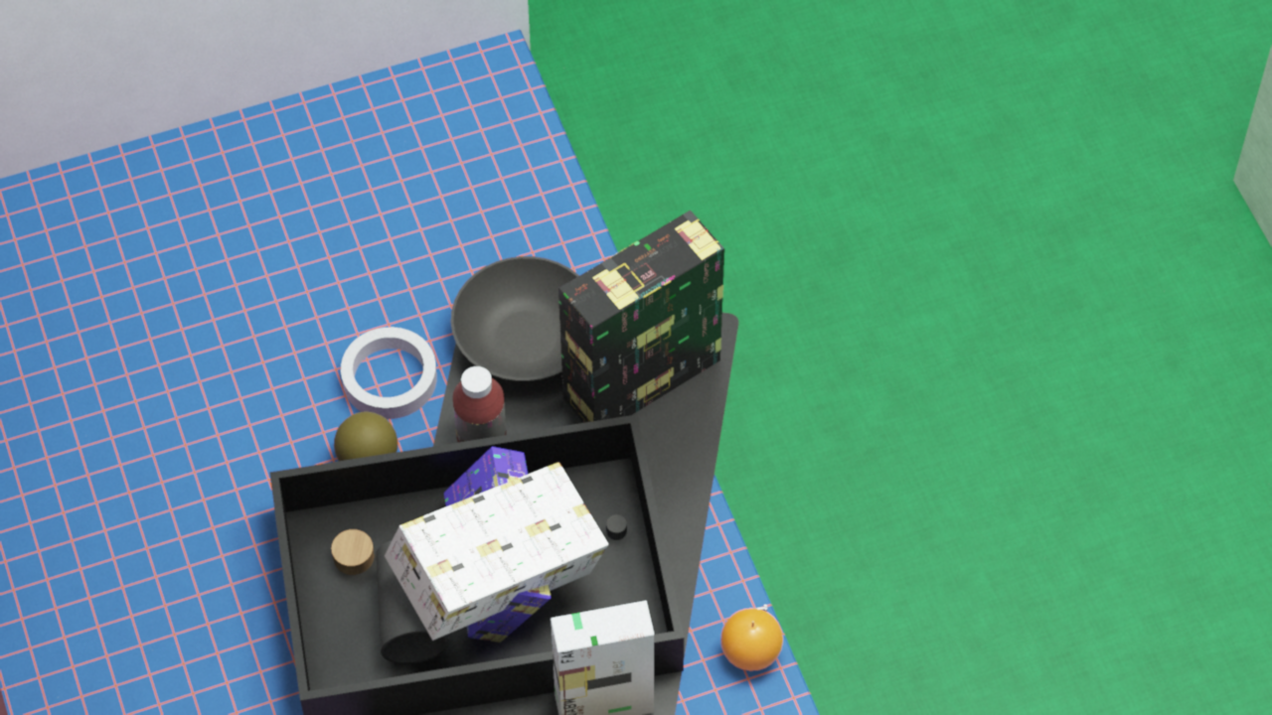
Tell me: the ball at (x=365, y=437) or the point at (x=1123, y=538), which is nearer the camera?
The ball at (x=365, y=437)
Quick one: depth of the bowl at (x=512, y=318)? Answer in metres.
Around 3.28 m
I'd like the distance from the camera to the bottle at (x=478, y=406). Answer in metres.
Around 3.12 m
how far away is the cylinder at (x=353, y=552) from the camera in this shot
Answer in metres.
Around 3.10 m
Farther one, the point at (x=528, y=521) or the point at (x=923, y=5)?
The point at (x=923, y=5)
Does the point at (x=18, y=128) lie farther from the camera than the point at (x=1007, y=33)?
No
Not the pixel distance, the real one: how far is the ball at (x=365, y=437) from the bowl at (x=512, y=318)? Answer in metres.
Around 0.24 m
